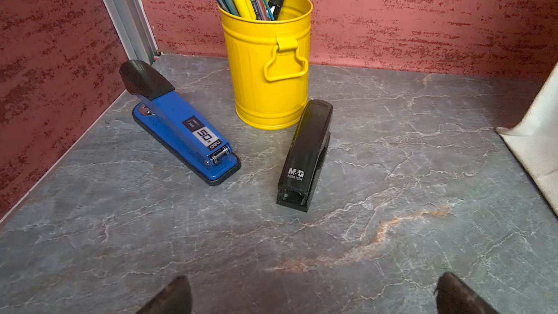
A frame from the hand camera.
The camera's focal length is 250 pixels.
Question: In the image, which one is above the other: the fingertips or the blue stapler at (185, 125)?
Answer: The blue stapler at (185, 125)

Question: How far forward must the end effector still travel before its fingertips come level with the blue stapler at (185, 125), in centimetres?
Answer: 14.7 cm

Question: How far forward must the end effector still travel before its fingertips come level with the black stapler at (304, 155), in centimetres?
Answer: 12.6 cm

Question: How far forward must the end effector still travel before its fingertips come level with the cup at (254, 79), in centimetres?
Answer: 18.8 cm

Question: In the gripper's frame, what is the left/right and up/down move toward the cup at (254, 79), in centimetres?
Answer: Left 6.0 cm; up 3.1 cm

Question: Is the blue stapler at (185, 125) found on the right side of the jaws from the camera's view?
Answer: No

